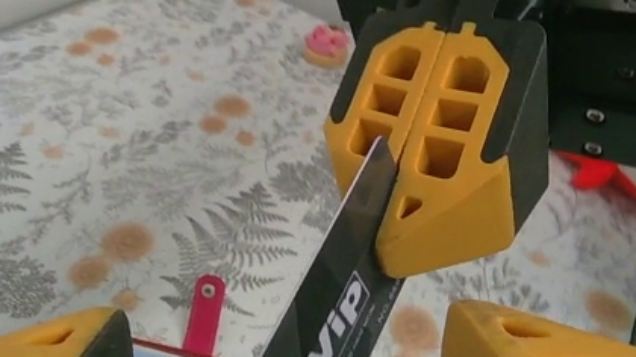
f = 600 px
Q: Sideways adjustment for the dark card at [327, 347]? Use cm.
A: Right by 1.0 cm.
Q: How far away along the pointing direction is the dark card at [327, 347] from the gripper fingertips? Use cm.
A: Around 3.1 cm.
Q: Quick one: in the hand's frame, is the dark card at [327, 347] up or down from the tool line, and how far? Use cm.
A: Down by 3.6 cm.
